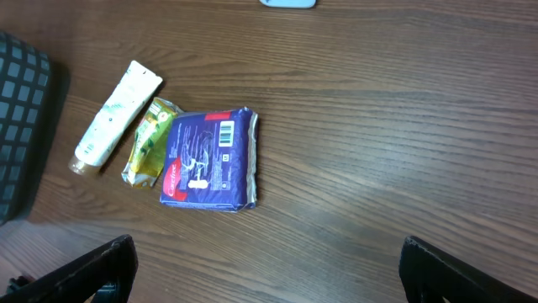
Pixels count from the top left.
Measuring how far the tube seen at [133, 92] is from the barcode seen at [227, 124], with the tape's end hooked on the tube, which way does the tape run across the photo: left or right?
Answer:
right
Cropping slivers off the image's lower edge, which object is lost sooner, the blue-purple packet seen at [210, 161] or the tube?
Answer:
the blue-purple packet
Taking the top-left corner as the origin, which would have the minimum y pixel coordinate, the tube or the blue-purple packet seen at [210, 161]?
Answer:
the tube
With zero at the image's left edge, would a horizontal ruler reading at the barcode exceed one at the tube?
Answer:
yes
